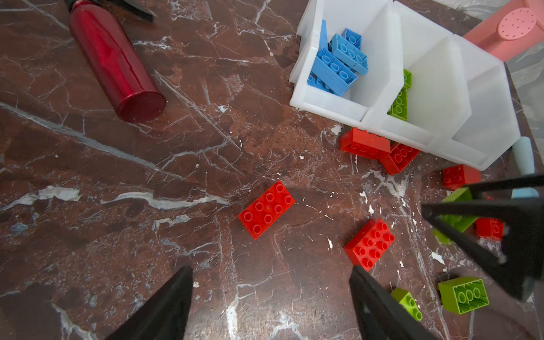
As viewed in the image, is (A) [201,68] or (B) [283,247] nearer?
(B) [283,247]

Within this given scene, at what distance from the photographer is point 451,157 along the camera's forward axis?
12.14 inches

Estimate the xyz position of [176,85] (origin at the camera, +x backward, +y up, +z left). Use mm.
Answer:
(-242, 99, 120)

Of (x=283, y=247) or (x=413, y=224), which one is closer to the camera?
(x=283, y=247)

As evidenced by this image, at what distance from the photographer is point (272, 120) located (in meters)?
0.269

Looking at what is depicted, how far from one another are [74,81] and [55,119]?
1.79 inches

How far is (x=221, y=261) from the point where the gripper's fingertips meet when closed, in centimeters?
13.6

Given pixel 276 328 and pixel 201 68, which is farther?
pixel 201 68

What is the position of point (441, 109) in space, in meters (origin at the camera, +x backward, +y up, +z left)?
(-0.292, 0.085, -0.261)

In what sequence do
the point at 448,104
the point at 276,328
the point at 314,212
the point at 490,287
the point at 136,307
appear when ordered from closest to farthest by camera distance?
the point at 136,307 → the point at 276,328 → the point at 314,212 → the point at 448,104 → the point at 490,287

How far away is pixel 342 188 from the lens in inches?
10.87

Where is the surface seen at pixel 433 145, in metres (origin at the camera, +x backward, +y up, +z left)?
(-0.296, 0.034, -0.252)

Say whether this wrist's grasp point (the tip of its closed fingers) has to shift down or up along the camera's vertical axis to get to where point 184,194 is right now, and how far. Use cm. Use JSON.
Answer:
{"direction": "up", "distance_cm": 2.4}

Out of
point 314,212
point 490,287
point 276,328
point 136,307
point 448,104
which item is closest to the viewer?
point 136,307

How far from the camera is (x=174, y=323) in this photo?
0.082m

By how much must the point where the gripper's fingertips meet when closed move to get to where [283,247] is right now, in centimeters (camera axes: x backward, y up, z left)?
(-13.8, -3.8, -1.6)

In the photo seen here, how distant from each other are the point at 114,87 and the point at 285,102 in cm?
19.9

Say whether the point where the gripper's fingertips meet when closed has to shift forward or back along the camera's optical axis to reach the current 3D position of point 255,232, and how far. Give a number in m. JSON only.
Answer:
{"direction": "forward", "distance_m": 0.113}

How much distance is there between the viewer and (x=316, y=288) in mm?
231

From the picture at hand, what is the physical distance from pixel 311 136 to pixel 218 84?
0.146 metres

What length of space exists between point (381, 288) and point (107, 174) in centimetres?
25.1

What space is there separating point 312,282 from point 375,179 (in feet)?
0.567

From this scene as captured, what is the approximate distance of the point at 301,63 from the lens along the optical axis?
0.785 feet

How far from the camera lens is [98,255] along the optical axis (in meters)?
0.182

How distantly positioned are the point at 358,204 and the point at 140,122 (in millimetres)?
300

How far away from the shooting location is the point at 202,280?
20.1 centimetres

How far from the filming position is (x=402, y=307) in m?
0.067
